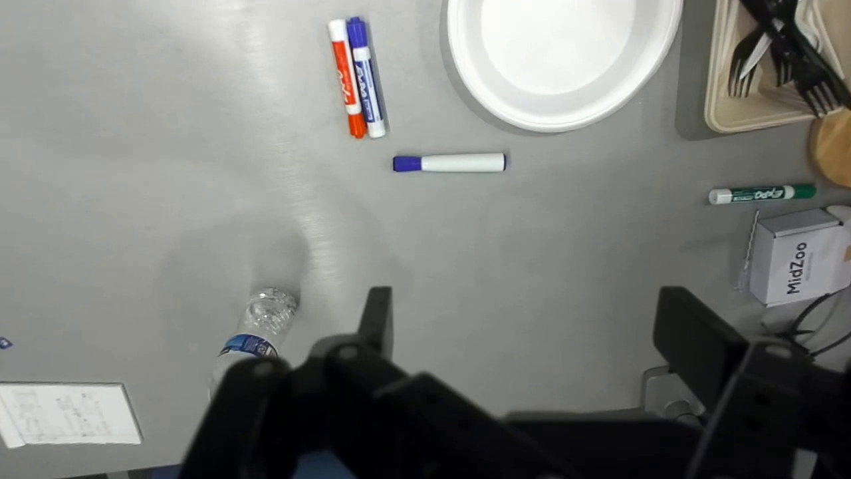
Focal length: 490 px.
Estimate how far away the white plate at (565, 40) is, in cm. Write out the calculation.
Actual size ≈ 20.7 cm
Opposite edges: (454, 66), (658, 66)
Apparent size = 658 - 454 = 204 px
Depth = focal length · actual size / apparent size = 490 · 20.7 / 204 = 49.7 cm
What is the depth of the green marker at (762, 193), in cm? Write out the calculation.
Actual size ≈ 12.8 cm
Opposite edges: (708, 197), (817, 190)
Apparent size = √((817 - 708)² + (197 - 190)²) = 109 px
Depth = focal length · actual size / apparent size = 490 · 12.8 / 109 = 57.5 cm
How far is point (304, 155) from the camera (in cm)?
55.6
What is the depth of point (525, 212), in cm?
60.4
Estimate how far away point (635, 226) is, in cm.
61.9
